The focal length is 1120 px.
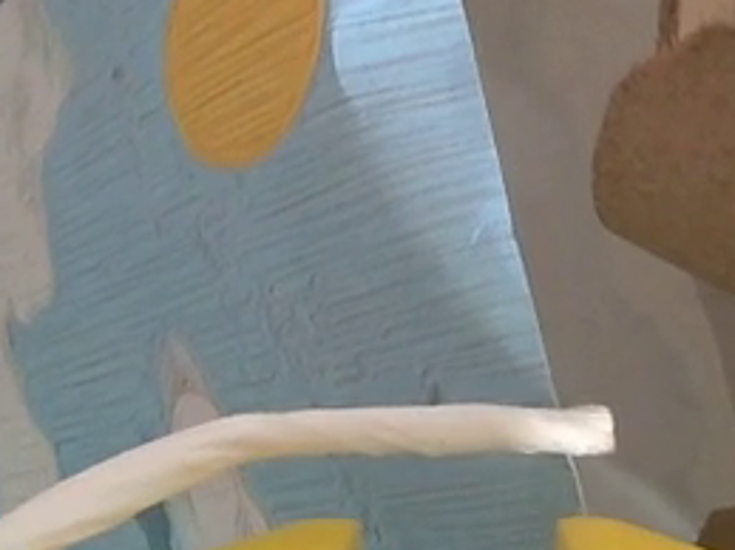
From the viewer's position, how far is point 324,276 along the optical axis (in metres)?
0.118

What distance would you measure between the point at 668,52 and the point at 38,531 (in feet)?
0.281

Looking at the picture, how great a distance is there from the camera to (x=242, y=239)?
127mm

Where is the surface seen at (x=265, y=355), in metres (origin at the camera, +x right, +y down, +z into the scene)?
(-0.011, 0.009, 0.127)

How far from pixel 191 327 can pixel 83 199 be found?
0.028 m

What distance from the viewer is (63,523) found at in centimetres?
10.4

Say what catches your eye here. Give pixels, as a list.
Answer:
- white twine handle (293, 435)

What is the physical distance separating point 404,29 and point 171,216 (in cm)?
4.5

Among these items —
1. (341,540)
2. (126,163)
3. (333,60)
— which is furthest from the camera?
(126,163)

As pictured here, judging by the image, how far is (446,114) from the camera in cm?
10.3

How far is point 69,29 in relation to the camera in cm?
14.8

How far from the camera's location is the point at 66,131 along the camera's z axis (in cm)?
15.3

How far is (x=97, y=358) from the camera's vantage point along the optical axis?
15.7 centimetres

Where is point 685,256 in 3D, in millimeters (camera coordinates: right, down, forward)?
(37, -2, 129)

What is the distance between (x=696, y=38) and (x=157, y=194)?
6.7 centimetres

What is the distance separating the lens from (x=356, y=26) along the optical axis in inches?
4.23

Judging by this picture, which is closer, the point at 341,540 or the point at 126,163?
the point at 341,540

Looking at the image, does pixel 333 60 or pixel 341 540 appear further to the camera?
pixel 333 60
